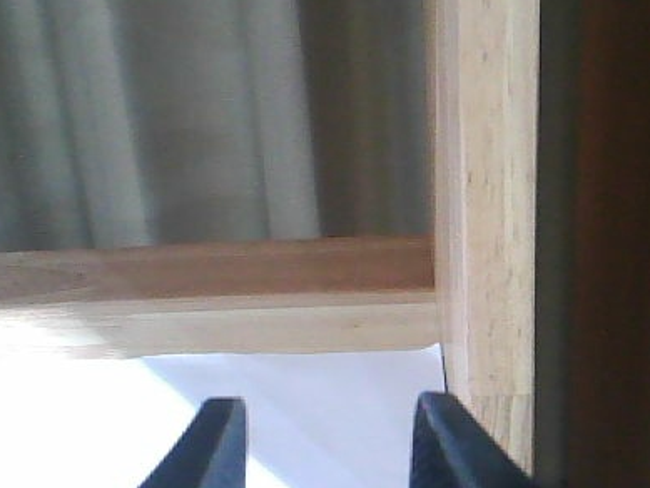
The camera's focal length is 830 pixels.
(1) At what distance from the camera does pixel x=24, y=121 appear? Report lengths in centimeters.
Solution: about 65.0 cm
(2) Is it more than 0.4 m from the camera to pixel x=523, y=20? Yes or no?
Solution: no
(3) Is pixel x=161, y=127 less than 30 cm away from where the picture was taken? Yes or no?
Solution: no
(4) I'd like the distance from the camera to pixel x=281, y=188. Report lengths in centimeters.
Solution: about 66.7 cm
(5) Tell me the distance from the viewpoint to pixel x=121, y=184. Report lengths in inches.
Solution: about 26.2 in
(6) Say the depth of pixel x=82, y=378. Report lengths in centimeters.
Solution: about 42.6 cm
